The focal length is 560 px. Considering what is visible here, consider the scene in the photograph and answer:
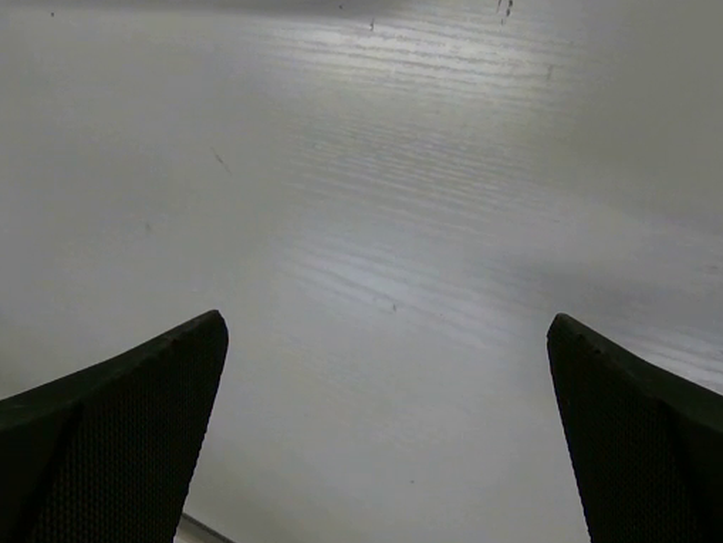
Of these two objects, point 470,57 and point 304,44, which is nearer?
point 470,57

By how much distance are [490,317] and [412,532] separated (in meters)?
0.133

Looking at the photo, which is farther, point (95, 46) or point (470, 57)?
point (95, 46)

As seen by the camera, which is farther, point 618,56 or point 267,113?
point 267,113

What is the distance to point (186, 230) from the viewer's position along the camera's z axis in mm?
315

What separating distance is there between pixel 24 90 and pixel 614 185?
1.133 feet

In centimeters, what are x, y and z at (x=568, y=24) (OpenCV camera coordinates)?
(7.4, -8.8, 19.0)

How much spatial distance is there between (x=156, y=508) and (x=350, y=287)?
0.165 metres

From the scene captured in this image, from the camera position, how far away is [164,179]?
313 millimetres

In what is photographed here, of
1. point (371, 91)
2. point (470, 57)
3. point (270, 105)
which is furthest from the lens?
point (270, 105)

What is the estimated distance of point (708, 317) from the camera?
19.3cm

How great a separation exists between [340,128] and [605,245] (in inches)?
4.86

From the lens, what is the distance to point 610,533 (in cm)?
10.1

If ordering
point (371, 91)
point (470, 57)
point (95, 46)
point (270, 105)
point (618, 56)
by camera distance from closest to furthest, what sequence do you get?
point (618, 56) < point (470, 57) < point (371, 91) < point (270, 105) < point (95, 46)

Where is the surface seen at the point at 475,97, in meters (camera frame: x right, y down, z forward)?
(0.045, -0.068, 0.214)

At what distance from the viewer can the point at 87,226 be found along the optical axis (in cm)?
35.8

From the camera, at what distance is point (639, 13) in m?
0.178

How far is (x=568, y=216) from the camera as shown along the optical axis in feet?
0.684

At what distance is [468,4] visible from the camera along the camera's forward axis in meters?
0.206

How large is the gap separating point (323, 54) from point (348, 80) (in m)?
0.017

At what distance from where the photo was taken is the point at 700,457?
69 mm

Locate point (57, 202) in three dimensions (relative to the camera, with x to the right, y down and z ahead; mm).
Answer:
(-192, -44, 366)

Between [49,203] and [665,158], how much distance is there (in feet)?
1.176
